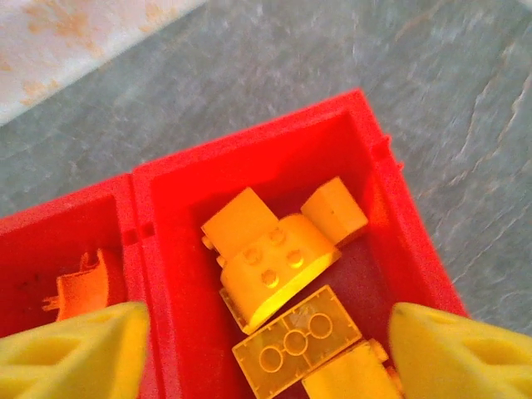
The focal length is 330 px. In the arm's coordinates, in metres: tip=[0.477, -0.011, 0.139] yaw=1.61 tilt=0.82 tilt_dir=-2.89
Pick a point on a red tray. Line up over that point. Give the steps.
Red tray: pixel (283, 157)
Going straight down, the gripper lands at: (308, 316)
Offset right in the image ≈ -0.005 m
Offset up in the image ≈ 0.079 m
Image right, in the arm's axes = (cos(yaw), sin(yaw)) = (cos(1.61), sin(1.61)) = (-0.039, 0.999)
Image up, in the arm's axes = (-sin(yaw), cos(yaw)) = (-0.999, -0.039)
Move = offset right * image right + offset up * image up = -0.005 * (-0.039, 0.999) + 0.079 * (-0.999, -0.039) = (-0.079, -0.008) m
New position = tip + move = (0.477, -0.011) + (-0.079, -0.008) = (0.398, -0.019) m
Distance to move = sqrt((-0.079)^2 + (-0.008)^2) = 0.079 m
Lined up before moving (within 0.02 m)? 0.079 >= 0.02, so no
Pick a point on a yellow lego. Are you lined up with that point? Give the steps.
Yellow lego: pixel (309, 334)
Going straight down, the gripper lands at: (308, 316)
Offset right in the image ≈ 0.001 m
Offset up in the image ≈ -0.009 m
Image right, in the arm's axes = (cos(yaw), sin(yaw)) = (cos(1.61), sin(1.61)) = (-0.039, 0.999)
Image up, in the arm's axes = (-sin(yaw), cos(yaw)) = (-0.999, -0.039)
Move = offset right * image right + offset up * image up = 0.001 * (-0.039, 0.999) + (-0.009) * (-0.999, -0.039) = (0.009, 0.001) m
New position = tip + move = (0.477, -0.011) + (0.009, 0.001) = (0.486, -0.010) m
Distance to move = sqrt(0.009^2 + 0.001^2) = 0.009 m
Lined up (within 0.02 m)? 0.009 < 0.02, so yes
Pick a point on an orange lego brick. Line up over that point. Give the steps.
Orange lego brick: pixel (331, 208)
Going straight down, the gripper lands at: (308, 316)
Offset right in the image ≈ 0.016 m
Offset up in the image ≈ 0.057 m
Image right, in the arm's axes = (cos(yaw), sin(yaw)) = (cos(1.61), sin(1.61)) = (-0.039, 0.999)
Image up, in the arm's axes = (-sin(yaw), cos(yaw)) = (-0.999, -0.039)
Move = offset right * image right + offset up * image up = 0.016 * (-0.039, 0.999) + 0.057 * (-0.999, -0.039) = (-0.058, 0.014) m
New position = tip + move = (0.477, -0.011) + (-0.058, 0.014) = (0.419, 0.003) m
Distance to move = sqrt((-0.058)^2 + 0.014^2) = 0.060 m
Lined up before moving (within 0.02 m)? 0.060 >= 0.02, so no
